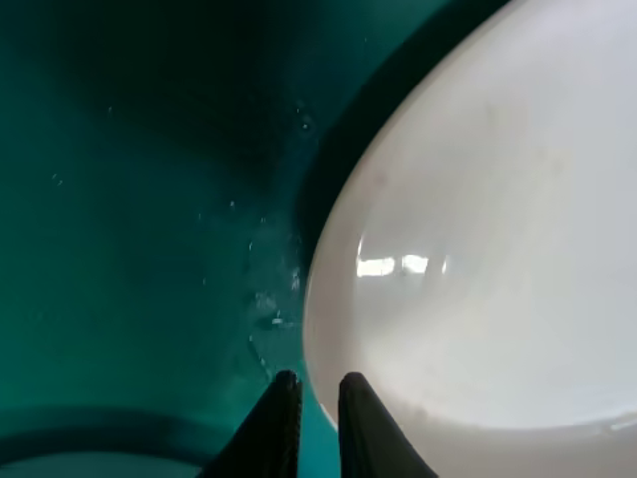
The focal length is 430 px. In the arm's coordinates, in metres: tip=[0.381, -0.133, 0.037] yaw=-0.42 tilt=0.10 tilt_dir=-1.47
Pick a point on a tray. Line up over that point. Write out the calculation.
Tray: at (94, 199)
Where the gripper would land: (311, 294)
Gap right in the image ≈ -0.057 m
Gap up in the image ≈ 0.028 m
Image right, in the arm's axes = (cos(yaw), sin(yaw)) = (cos(-0.42), sin(-0.42)) = (0.913, -0.408)
Image up, in the arm's axes = (-sin(yaw), cos(yaw)) = (0.408, 0.913)
Move = gap right × image right + gap up × image up = -0.057 × (0.913, -0.408) + 0.028 × (0.408, 0.913) = (-0.041, 0.049) m
Target = tip + move = (0.381, -0.133) + (-0.041, 0.049) = (0.340, -0.084) m
Length of the move = √((-0.041)² + 0.049²) = 0.064 m
Lined up before the move (within 0.02 m)? 0.064 ≥ 0.02, so no
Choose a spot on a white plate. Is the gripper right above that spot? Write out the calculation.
White plate: at (531, 239)
Where the gripper would land: (311, 294)
Gap right in the image ≈ 0.060 m
Gap up in the image ≈ 0.018 m
Image right, in the arm's axes = (cos(yaw), sin(yaw)) = (cos(-0.42), sin(-0.42)) = (0.913, -0.408)
Image up, in the arm's axes = (-sin(yaw), cos(yaw)) = (0.408, 0.913)
Move = gap right × image right + gap up × image up = 0.060 × (0.913, -0.408) + 0.018 × (0.408, 0.913) = (0.062, -0.008) m
Target = tip + move = (0.381, -0.133) + (0.062, -0.008) = (0.443, -0.141) m
Length of the move = √(0.062² + (-0.008)²) = 0.063 m
Lined up (within 0.02 m)? 0.063 ≥ 0.02, so no
